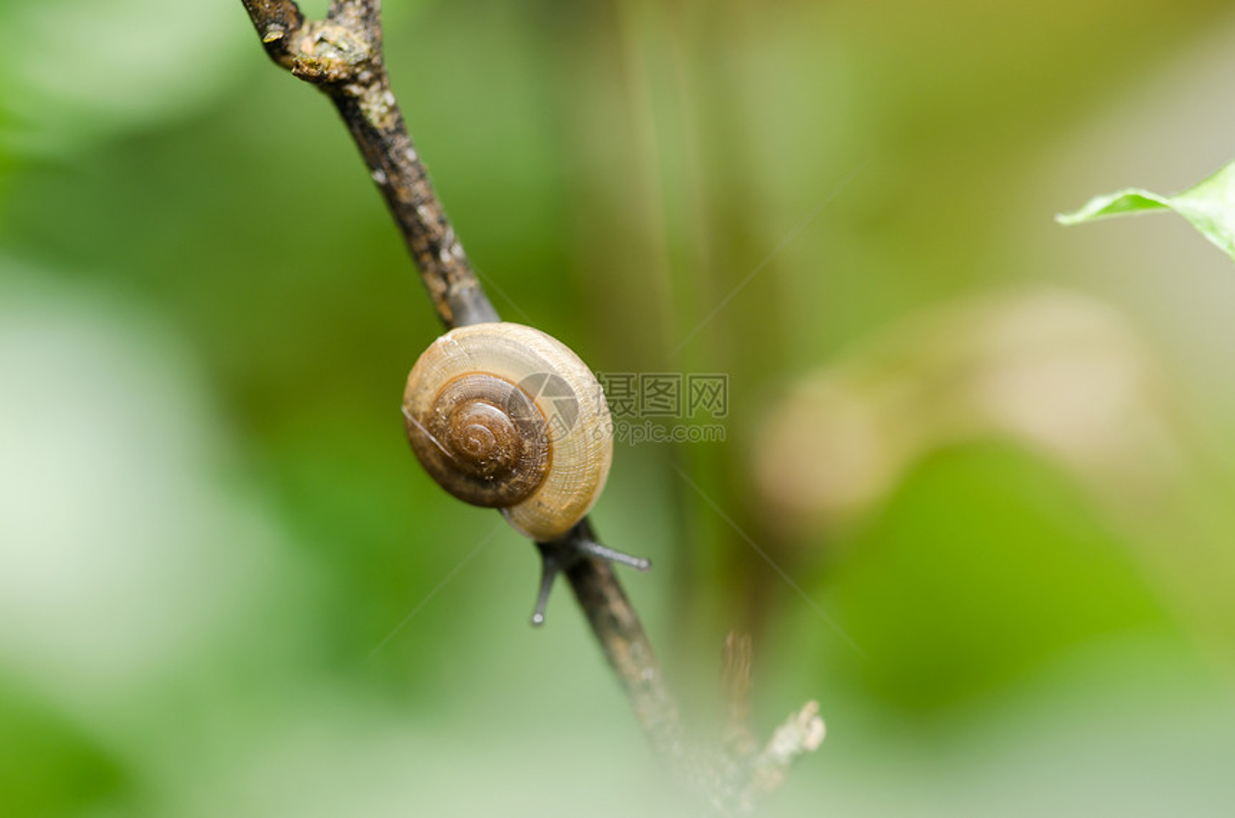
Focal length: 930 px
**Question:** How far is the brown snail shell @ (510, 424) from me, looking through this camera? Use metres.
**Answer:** 0.061 m.

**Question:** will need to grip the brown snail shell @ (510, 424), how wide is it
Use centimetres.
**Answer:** 1.5 cm.

